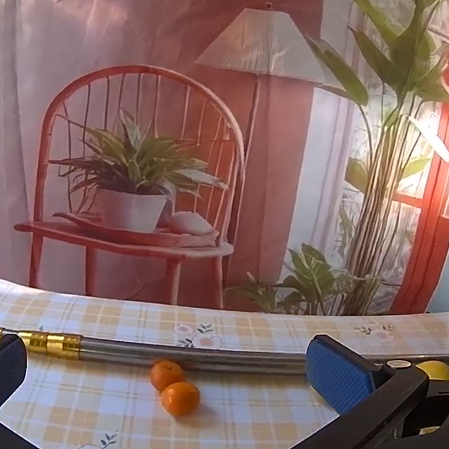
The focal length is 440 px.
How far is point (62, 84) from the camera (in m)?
0.79
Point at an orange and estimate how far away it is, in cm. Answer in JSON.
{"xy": [180, 397], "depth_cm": 42.7}
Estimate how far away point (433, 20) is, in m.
0.66
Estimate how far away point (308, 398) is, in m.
0.47
